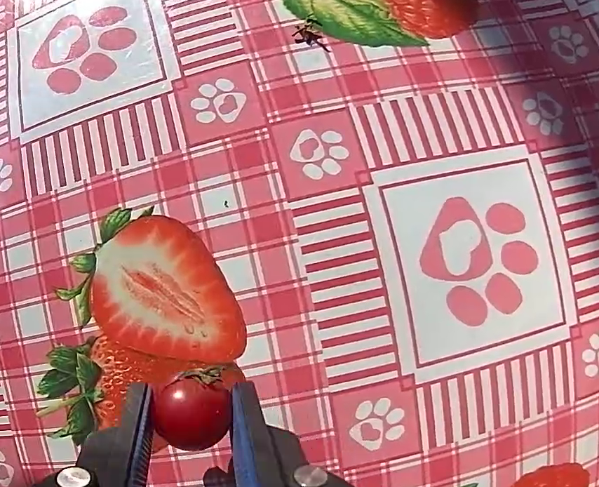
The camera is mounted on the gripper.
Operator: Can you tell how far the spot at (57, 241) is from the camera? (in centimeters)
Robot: Its depth is about 13.9 cm.
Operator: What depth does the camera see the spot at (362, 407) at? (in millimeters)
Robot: 134 mm or so.
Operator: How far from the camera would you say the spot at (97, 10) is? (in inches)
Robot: About 5.9 in.
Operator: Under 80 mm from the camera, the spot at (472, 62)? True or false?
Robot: false
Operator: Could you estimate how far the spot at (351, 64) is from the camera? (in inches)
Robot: 5.8 in.
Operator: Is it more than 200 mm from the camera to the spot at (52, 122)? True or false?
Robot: false
